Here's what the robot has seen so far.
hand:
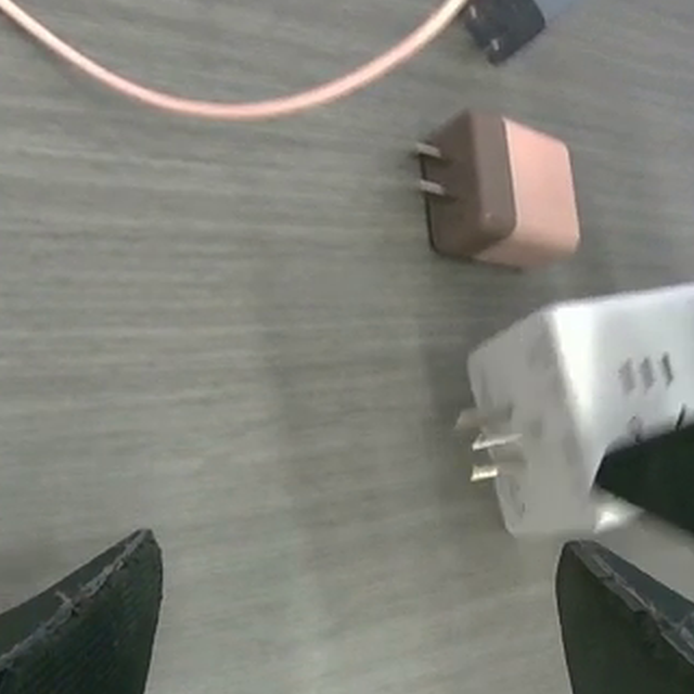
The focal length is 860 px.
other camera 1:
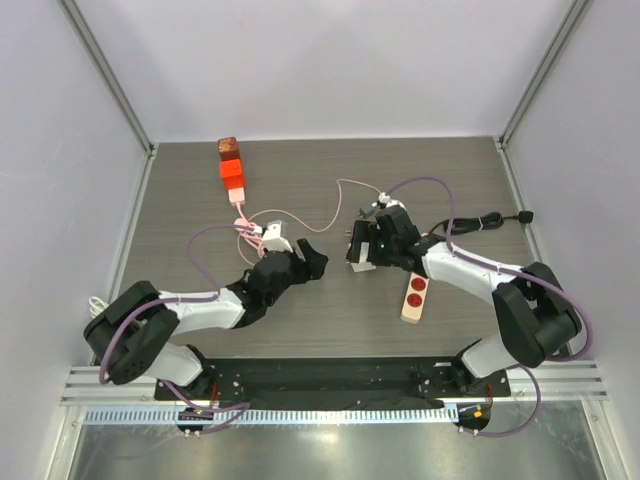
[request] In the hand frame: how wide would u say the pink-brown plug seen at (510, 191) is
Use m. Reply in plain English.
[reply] The pink-brown plug seen at (510, 191): about 0.049 meters.
